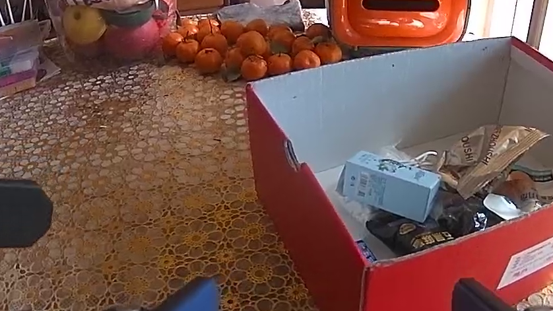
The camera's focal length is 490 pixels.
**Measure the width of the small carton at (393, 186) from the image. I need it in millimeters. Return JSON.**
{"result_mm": 40}

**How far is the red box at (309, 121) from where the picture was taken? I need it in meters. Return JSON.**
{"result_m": 0.421}

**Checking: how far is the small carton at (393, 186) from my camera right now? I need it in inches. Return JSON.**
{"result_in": 14.4}

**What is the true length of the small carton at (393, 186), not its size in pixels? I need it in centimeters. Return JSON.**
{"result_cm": 7.4}

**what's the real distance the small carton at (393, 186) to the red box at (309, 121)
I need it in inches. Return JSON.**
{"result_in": 4.0}

